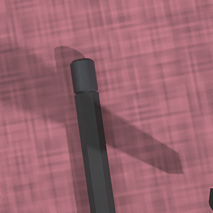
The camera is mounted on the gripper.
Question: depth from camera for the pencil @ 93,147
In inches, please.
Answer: 3.7in.

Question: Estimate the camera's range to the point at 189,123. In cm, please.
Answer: 10.5cm.

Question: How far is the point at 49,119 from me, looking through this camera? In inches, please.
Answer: 4.1in.

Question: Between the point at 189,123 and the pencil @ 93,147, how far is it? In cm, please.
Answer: 3.9cm.

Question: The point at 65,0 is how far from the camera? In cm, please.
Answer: 10.6cm.

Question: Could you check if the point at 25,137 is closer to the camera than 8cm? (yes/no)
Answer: No.

